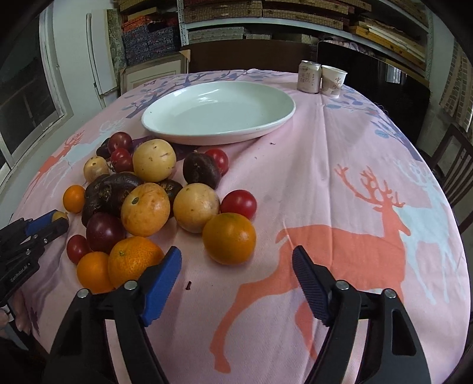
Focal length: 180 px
Sweeping a vertical line from the image's left edge toward its right, would it reach the paper cup before the orange at x=229, y=235?
=> no
Which would a vertical shutter slit moving right-to-left across the frame expose first, the orange at x=229, y=235 or the paper cup?
=> the paper cup
If a cord tied at the lens exactly reached the paper cup, would it be too short for the orange at x=229, y=235?
=> no
